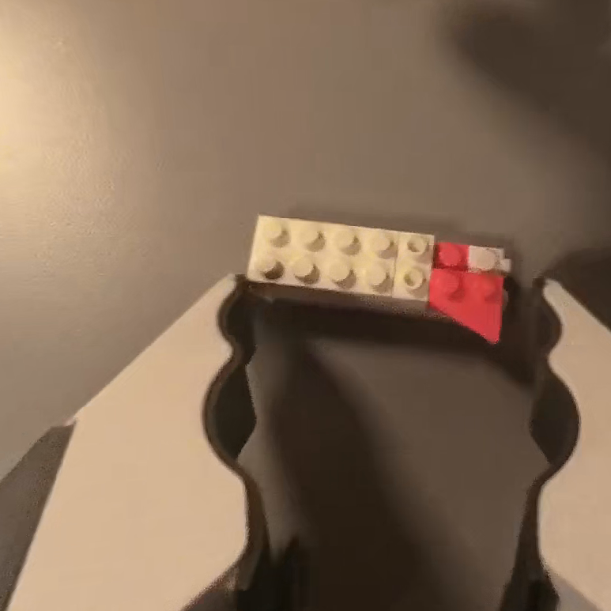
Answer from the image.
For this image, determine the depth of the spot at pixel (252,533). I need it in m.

about 0.076 m

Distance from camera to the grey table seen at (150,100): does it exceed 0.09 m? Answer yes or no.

yes

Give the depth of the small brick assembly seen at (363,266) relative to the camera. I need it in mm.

about 142 mm

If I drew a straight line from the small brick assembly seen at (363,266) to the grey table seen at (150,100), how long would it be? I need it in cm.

about 7.8 cm

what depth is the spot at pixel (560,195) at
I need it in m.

about 0.155 m

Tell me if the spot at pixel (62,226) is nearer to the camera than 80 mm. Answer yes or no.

no

